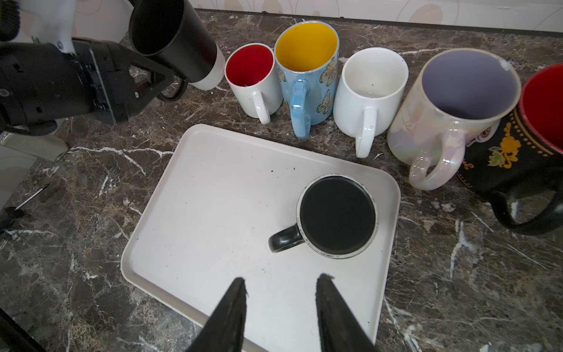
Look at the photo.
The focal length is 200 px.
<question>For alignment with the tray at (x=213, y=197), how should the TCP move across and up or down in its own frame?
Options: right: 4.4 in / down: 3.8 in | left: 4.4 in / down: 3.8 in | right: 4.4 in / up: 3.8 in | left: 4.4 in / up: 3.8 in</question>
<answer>left: 4.4 in / down: 3.8 in</answer>
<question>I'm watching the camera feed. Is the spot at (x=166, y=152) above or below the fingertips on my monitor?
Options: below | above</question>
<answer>above</answer>
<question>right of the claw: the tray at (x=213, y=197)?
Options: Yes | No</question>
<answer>No</answer>
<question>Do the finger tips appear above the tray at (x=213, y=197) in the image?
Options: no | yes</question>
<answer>no</answer>
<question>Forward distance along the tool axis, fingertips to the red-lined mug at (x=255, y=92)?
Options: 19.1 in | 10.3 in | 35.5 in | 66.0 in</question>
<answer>10.3 in</answer>
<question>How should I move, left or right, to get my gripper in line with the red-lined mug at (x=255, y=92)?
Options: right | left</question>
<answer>left</answer>
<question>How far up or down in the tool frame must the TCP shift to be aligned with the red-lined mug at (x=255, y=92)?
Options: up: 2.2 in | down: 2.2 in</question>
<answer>up: 2.2 in</answer>
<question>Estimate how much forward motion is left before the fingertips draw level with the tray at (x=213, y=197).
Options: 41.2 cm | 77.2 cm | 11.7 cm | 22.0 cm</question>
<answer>22.0 cm</answer>
